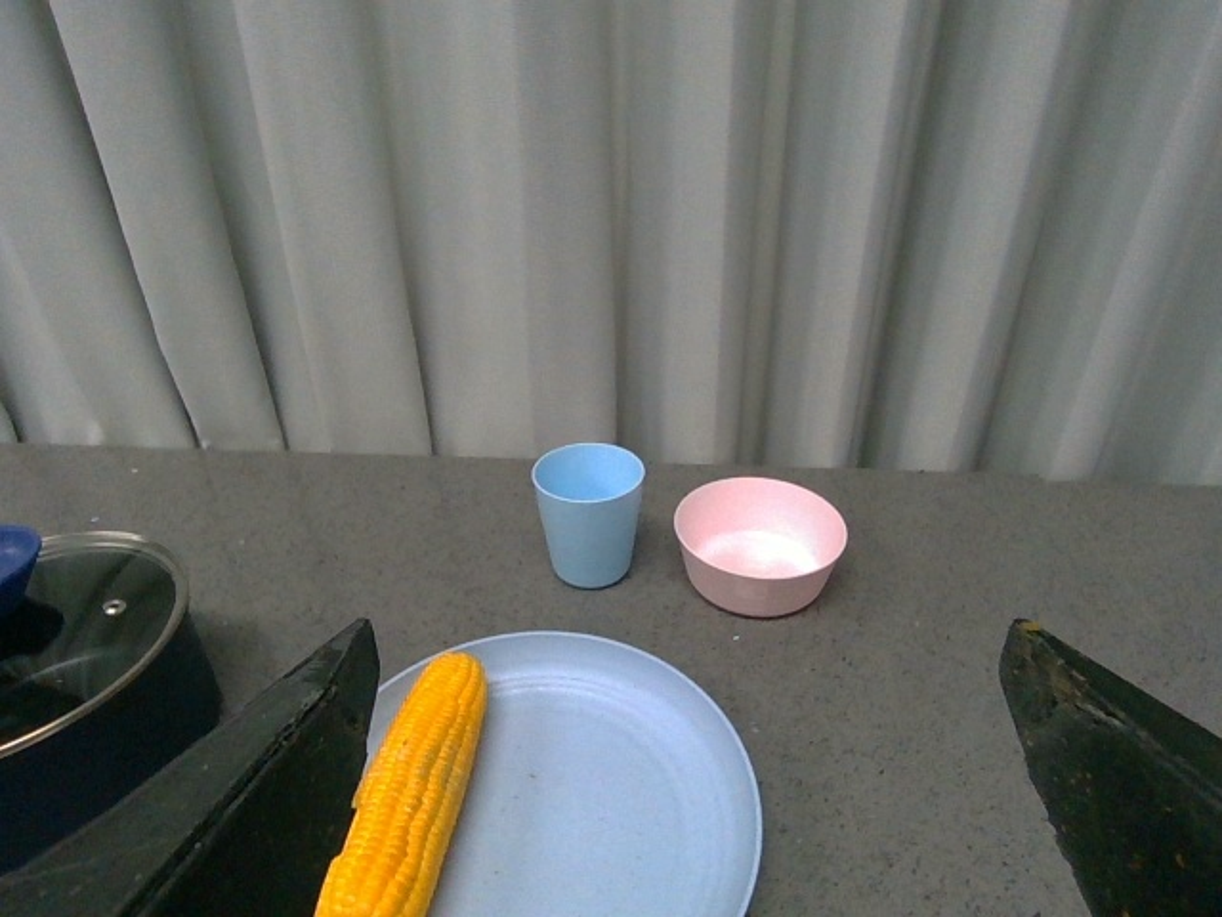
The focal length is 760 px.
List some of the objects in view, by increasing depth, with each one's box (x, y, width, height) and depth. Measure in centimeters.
1. yellow corn cob: [315, 653, 172, 264]; 33.6 cm
2. light blue plate: [369, 632, 393, 285]; 39.8 cm
3. dark pot with lid: [0, 533, 221, 340]; 42.2 cm
4. light blue cup: [531, 443, 114, 145]; 56.5 cm
5. pink bowl: [674, 478, 174, 139]; 57.4 cm
6. gray curtain: [0, 0, 1222, 483]; 59.2 cm

